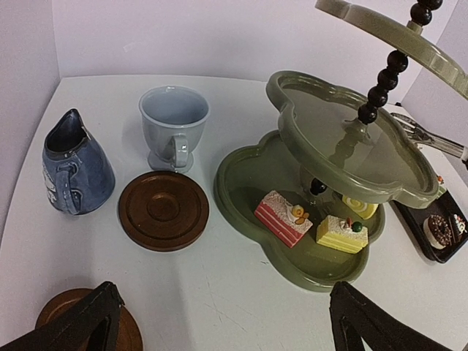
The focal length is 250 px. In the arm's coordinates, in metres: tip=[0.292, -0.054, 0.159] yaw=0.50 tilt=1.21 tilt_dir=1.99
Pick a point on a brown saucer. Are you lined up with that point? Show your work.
Brown saucer: at (163, 205)
Where the gripper would land if lowered straight down: (191, 334)
Error right in the picture ≈ -0.046 m
Error up in the picture ≈ 0.145 m
Picture right, in the arm's axes = (cos(yaw), sin(yaw)) = (cos(0.50), sin(0.50)) = (0.878, 0.479)
Picture up, in the arm's axes = (-sin(yaw), cos(yaw)) = (-0.479, 0.878)
Move = error right * picture right + error up * picture up = -0.046 * (0.878, 0.479) + 0.145 * (-0.479, 0.878) = (-0.110, 0.105) m
Goal = tip + move = (0.292, -0.054) + (-0.110, 0.105) = (0.182, 0.051) m
Distance to move = sqrt((-0.110)^2 + 0.105^2) = 0.152 m
Lined up (within 0.02 m)? 0.152 >= 0.02, so no
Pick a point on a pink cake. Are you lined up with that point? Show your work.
Pink cake: at (273, 210)
Where the gripper would land if lowered straight down: (191, 334)
Error right in the picture ≈ 0.082 m
Error up in the picture ≈ 0.140 m
Picture right, in the arm's axes = (cos(yaw), sin(yaw)) = (cos(0.50), sin(0.50)) = (0.878, 0.479)
Picture up, in the arm's axes = (-sin(yaw), cos(yaw)) = (-0.479, 0.878)
Move = error right * picture right + error up * picture up = 0.082 * (0.878, 0.479) + 0.140 * (-0.479, 0.878) = (0.005, 0.162) m
Goal = tip + move = (0.292, -0.054) + (0.005, 0.162) = (0.297, 0.108) m
Distance to move = sqrt(0.005^2 + 0.162^2) = 0.162 m
Lined up (within 0.02 m)? 0.162 >= 0.02, so no
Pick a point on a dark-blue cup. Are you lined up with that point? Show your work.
Dark-blue cup: at (78, 173)
Where the gripper would land if lowered straight down: (191, 334)
Error right in the picture ≈ -0.138 m
Error up in the picture ≈ 0.129 m
Picture right, in the arm's axes = (cos(yaw), sin(yaw)) = (cos(0.50), sin(0.50)) = (0.878, 0.479)
Picture up, in the arm's axes = (-sin(yaw), cos(yaw)) = (-0.479, 0.878)
Move = error right * picture right + error up * picture up = -0.138 * (0.878, 0.479) + 0.129 * (-0.479, 0.878) = (-0.183, 0.047) m
Goal = tip + move = (0.292, -0.054) + (-0.183, 0.047) = (0.109, -0.007) m
Distance to move = sqrt((-0.183)^2 + 0.047^2) = 0.189 m
Lined up (within 0.02 m)? 0.189 >= 0.02, so no
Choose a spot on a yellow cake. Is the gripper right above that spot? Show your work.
Yellow cake: at (335, 234)
Where the gripper would land if lowered straight down: (191, 334)
Error right in the picture ≈ 0.165 m
Error up in the picture ≈ 0.114 m
Picture right, in the arm's axes = (cos(yaw), sin(yaw)) = (cos(0.50), sin(0.50)) = (0.878, 0.479)
Picture up, in the arm's axes = (-sin(yaw), cos(yaw)) = (-0.479, 0.878)
Move = error right * picture right + error up * picture up = 0.165 * (0.878, 0.479) + 0.114 * (-0.479, 0.878) = (0.090, 0.179) m
Goal = tip + move = (0.292, -0.054) + (0.090, 0.179) = (0.382, 0.125) m
Distance to move = sqrt(0.090^2 + 0.179^2) = 0.200 m
Lined up (within 0.02 m)? 0.200 >= 0.02, so no
